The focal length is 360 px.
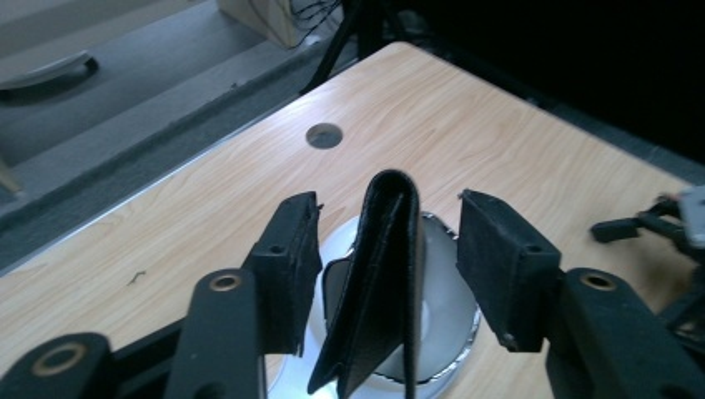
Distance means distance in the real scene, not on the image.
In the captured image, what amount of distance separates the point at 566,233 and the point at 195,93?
1.42m

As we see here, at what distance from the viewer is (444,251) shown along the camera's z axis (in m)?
0.30

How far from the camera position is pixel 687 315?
281 millimetres

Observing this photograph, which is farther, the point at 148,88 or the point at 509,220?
the point at 148,88

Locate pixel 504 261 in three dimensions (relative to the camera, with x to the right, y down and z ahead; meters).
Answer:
(0.033, 0.013, 0.078)

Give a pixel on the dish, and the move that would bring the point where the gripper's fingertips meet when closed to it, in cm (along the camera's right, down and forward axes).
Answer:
(453,291), offset (7.5, 7.0, 19.2)

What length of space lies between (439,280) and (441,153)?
0.637 feet

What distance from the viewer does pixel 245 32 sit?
1677 mm

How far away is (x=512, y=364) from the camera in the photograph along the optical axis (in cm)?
31.3

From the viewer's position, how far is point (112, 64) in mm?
1539

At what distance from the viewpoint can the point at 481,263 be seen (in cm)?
9.0

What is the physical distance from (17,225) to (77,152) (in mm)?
292

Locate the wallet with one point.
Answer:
(386, 275)

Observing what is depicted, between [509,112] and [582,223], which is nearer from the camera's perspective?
[582,223]

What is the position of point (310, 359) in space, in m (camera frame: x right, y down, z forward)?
(-0.037, 0.137, 0.307)

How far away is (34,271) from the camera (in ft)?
1.21

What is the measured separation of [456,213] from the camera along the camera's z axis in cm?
40.6

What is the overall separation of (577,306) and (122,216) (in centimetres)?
45.8

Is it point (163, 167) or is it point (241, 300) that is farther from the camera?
point (163, 167)
